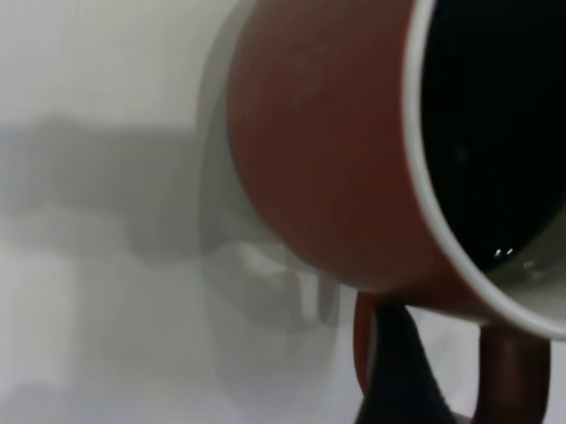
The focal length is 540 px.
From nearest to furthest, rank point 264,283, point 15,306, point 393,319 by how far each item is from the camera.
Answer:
point 393,319
point 15,306
point 264,283

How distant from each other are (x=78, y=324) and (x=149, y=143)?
5.8 cm

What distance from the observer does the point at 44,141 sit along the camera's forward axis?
15.3 cm

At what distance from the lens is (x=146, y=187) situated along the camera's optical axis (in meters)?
0.163

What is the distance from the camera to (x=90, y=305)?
0.530 ft

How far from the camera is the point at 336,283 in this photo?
0.186m

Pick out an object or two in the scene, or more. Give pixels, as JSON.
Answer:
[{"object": "red cup", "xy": [327, 149]}]

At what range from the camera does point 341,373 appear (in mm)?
191

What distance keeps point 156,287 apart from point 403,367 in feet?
0.306

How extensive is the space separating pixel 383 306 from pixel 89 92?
0.101 metres

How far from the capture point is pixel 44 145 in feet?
0.501

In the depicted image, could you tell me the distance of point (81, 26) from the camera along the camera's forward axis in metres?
0.152

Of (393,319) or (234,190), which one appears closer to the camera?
(393,319)

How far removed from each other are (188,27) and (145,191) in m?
0.050

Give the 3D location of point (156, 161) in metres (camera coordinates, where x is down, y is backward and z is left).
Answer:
(-0.017, -0.163, 0.040)

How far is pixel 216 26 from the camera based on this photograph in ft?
0.536

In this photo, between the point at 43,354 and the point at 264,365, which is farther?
the point at 264,365

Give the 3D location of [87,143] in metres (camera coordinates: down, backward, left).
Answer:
(-0.022, -0.156, 0.058)
